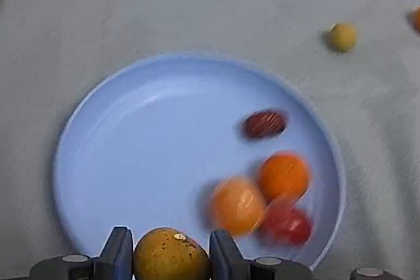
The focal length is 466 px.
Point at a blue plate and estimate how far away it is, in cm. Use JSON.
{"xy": [124, 141], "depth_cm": 33.8}
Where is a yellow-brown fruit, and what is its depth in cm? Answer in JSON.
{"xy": [171, 267], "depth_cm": 12.5}
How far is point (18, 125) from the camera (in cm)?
34.2
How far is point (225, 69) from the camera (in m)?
0.365
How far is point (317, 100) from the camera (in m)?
0.381
